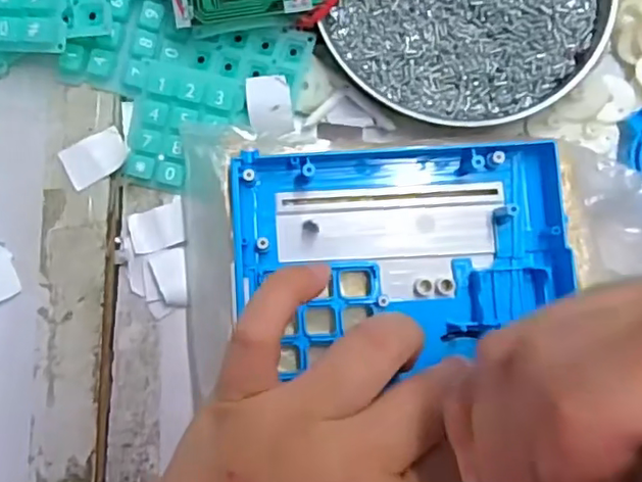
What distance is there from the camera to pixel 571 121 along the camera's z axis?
0.969 ft

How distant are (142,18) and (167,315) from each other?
0.140 m

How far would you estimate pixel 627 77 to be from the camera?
0.304 m

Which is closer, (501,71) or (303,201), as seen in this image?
(303,201)

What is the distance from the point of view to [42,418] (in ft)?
0.860

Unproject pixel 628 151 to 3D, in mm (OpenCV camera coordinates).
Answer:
(138, -42, 295)

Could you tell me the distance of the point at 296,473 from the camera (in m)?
0.188

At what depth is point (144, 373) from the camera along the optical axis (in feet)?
0.924

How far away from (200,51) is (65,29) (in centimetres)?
6.2

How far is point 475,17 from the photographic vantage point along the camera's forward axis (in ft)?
0.978

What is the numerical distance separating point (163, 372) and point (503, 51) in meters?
0.219

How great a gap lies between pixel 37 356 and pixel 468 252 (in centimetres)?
19.3

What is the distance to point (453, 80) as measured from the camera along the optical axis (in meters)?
0.295

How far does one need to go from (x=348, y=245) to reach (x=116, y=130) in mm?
120

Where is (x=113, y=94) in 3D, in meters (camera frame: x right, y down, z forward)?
(-0.099, -0.070, 0.276)

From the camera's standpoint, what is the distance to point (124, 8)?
271 millimetres

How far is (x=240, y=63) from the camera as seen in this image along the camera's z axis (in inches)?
11.09

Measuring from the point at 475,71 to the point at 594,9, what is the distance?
59 mm

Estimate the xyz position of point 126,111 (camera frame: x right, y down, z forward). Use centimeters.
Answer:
(-9.5, -6.3, 28.3)
